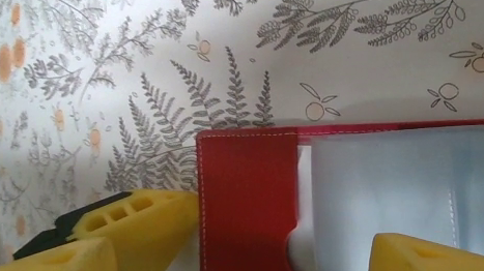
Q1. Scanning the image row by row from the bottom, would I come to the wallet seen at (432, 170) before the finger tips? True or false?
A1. false

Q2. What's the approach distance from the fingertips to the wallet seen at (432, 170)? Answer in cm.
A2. 4

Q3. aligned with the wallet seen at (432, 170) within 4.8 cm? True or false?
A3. false

